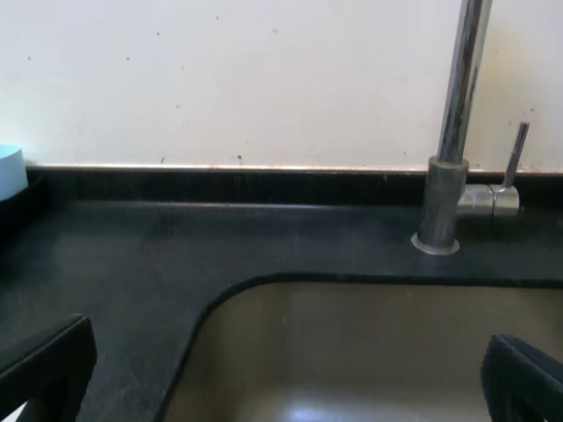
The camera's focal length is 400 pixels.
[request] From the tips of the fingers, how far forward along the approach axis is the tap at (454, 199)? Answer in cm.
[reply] About 27.4 cm along the axis.
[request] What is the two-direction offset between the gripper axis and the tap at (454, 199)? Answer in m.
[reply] It's 0.154 m to the right and 0.101 m down.
